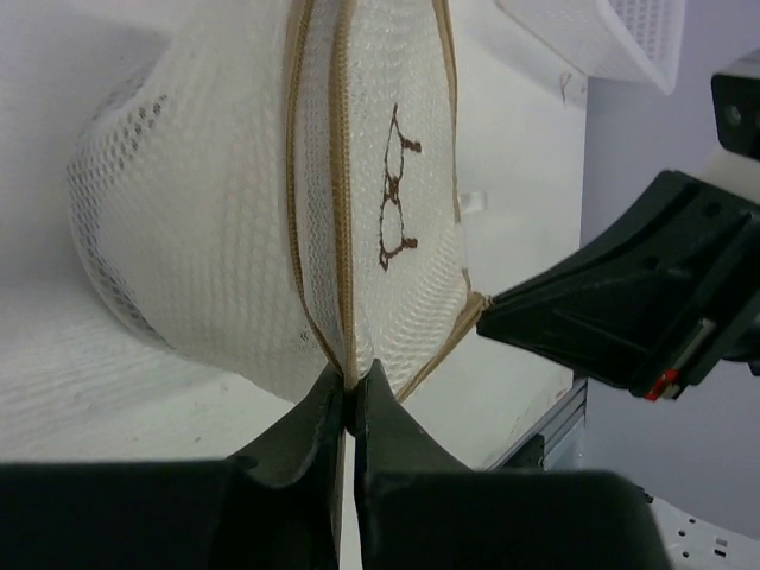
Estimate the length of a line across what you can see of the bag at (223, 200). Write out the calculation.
Actual span ≈ 16.4 cm
Endpoints: (72, 204), (455, 196)
Span in the image = √((455 − 72)² + (204 − 196)²) = 383 px
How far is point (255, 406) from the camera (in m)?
0.27
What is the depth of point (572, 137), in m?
0.62
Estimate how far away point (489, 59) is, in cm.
43.4
